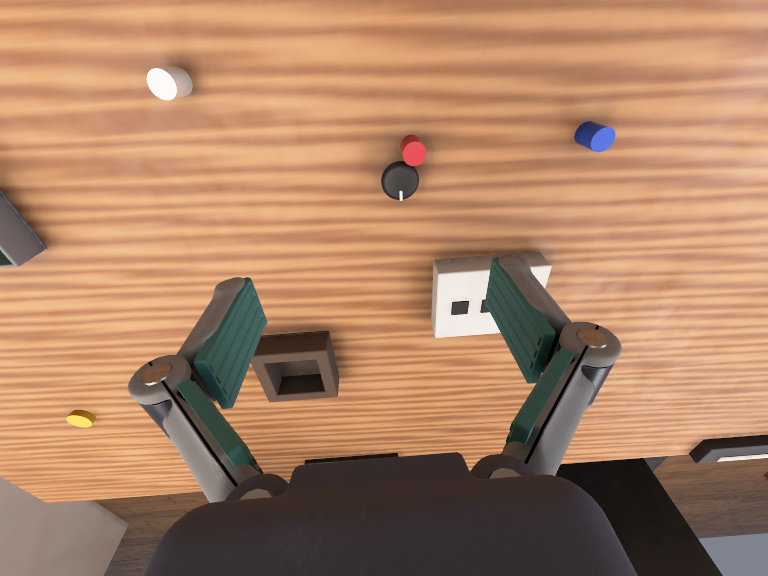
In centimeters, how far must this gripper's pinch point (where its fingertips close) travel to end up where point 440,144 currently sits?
15.5

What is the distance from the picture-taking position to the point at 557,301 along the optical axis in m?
0.34

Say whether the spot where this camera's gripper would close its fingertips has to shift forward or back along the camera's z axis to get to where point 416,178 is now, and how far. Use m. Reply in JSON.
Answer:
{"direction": "forward", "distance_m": 0.097}

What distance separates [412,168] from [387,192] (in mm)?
25

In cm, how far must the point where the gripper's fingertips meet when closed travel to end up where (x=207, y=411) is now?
7.5

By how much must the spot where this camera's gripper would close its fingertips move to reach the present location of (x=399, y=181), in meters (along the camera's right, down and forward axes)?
(0.015, -0.078, 0.097)

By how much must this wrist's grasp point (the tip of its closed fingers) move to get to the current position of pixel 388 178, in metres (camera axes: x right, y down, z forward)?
(0.007, -0.080, 0.095)

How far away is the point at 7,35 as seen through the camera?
0.19 m

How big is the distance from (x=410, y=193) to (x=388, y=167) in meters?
0.03

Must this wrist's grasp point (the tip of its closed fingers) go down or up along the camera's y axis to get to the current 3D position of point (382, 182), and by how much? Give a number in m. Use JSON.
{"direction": "up", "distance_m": 0.078}

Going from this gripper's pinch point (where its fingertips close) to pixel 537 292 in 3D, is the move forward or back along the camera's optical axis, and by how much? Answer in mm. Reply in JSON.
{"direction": "back", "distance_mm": 28}

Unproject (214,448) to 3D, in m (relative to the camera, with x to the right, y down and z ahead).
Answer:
(-0.038, 0.036, 0.072)

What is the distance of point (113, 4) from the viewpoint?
0.18 metres

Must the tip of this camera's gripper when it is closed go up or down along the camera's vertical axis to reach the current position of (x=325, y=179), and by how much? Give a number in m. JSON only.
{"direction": "up", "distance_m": 0.085}

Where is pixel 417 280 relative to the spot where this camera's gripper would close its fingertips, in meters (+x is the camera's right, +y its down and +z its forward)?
(0.037, -0.008, 0.176)

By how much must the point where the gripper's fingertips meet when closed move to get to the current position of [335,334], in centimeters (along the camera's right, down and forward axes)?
(-4.9, 5.0, 21.5)

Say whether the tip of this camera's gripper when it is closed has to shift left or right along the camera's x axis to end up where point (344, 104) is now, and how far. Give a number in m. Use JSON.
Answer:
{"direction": "left", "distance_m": 0.023}

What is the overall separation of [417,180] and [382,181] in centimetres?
2.6

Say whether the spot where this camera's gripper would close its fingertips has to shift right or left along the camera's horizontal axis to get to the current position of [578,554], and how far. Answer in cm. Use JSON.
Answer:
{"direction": "right", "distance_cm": 3.0}

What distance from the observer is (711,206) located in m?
0.28
